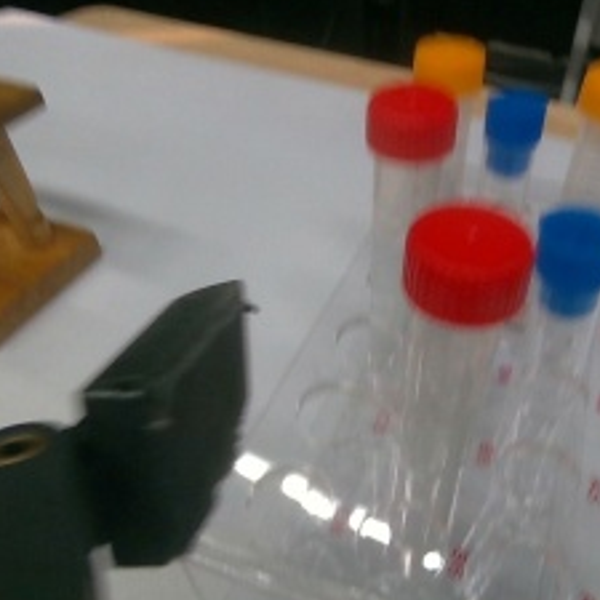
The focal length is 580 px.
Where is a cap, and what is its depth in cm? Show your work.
Position in the image: (468, 268)
Edges: (406, 264), (532, 264)
Size in pixels = 532 - 406 = 126 px
True size ≈ 1.9 cm
Distance = focal length × true size / size in pixels = 580 × 1.9 / 126 = 8.7 cm
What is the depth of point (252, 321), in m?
0.254
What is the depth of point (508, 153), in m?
0.155
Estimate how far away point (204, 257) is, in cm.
28.3
